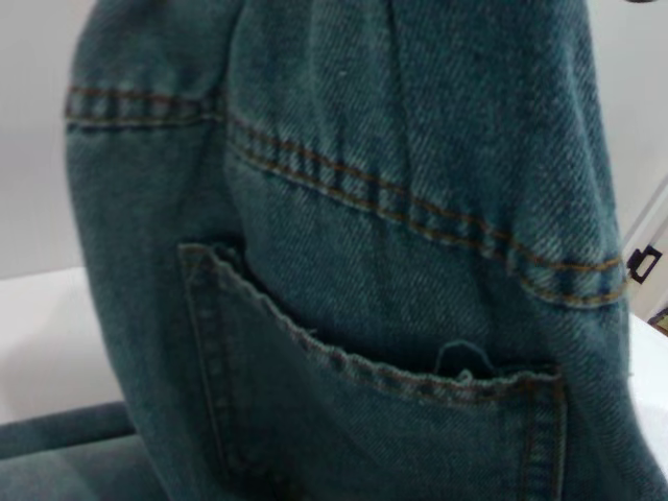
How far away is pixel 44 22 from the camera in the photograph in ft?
0.878

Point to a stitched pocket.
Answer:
(397, 387)

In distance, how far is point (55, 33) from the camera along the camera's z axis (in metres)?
0.274

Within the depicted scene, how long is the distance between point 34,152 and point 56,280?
7.8cm

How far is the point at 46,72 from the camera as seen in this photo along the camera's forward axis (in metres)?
0.282

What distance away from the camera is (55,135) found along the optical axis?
302 mm

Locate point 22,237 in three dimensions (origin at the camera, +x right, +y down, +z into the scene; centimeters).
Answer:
(-15.5, -0.8, 32.6)

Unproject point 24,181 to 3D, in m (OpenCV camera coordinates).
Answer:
(-0.145, -0.035, 0.308)

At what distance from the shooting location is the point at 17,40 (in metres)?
0.266

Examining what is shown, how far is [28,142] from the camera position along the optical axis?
0.297 m

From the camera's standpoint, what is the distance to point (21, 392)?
0.923 feet

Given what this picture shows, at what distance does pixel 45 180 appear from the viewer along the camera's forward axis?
0.314 meters

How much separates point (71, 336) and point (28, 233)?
58mm
